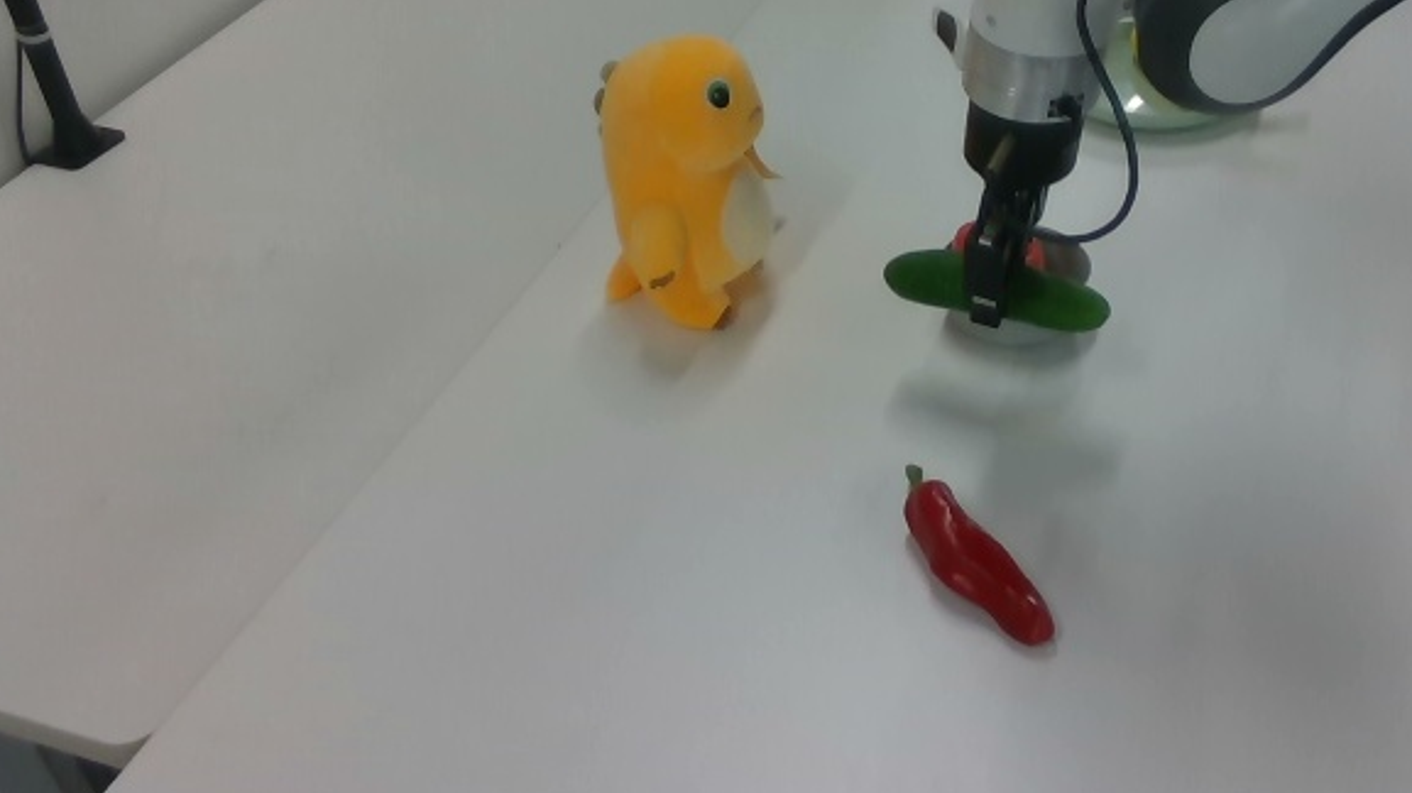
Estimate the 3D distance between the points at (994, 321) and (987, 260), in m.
0.09
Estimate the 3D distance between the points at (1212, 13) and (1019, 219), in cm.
24.0
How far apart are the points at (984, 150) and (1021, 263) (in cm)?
14.2
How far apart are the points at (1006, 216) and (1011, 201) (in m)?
0.01
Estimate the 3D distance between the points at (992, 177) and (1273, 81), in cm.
21.1
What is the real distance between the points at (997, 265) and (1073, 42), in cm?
15.8
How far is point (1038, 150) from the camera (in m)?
0.94
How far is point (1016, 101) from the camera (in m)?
0.91
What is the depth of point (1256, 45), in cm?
78.1
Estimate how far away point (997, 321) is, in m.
1.04
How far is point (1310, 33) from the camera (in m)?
0.78
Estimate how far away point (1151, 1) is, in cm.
80.9
